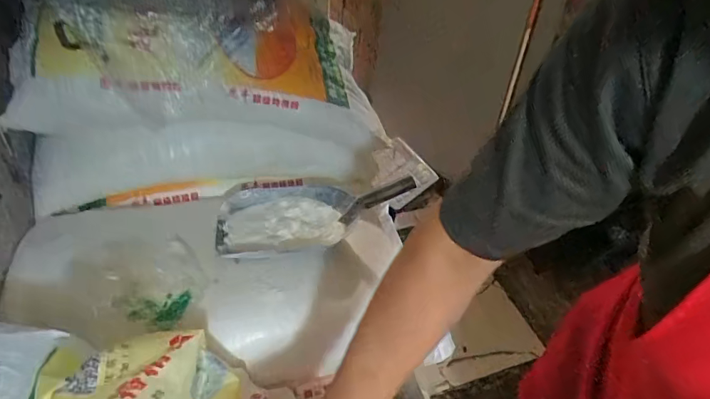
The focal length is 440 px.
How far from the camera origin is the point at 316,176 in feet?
3.468

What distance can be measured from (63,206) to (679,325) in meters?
1.053

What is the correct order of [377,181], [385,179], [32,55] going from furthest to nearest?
[385,179]
[377,181]
[32,55]

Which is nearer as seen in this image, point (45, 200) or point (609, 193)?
point (609, 193)

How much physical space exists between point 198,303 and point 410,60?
24.24 inches

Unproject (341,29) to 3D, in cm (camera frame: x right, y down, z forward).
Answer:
(-3.6, -46.3, 119.7)

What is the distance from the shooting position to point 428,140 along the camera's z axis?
4.108 ft

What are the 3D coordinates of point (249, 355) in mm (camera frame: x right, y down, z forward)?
(-166, 244, 689)

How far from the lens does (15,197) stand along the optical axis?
0.770 metres

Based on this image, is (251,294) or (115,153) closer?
(251,294)

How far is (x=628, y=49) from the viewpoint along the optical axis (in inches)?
8.68

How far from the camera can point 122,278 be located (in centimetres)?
64.4

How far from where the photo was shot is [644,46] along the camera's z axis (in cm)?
21.5

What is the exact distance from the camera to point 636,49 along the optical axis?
0.218 m

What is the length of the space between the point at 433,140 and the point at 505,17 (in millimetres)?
369

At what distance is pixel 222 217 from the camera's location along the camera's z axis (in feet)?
2.733

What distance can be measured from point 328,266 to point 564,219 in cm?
48.9

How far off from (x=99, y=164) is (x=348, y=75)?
583 mm

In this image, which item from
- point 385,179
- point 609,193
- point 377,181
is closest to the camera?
point 609,193

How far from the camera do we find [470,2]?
2.949 feet

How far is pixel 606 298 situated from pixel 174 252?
0.632 m

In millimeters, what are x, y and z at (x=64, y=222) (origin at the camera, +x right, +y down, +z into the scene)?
(-565, 45, 854)

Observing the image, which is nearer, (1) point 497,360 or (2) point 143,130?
(2) point 143,130
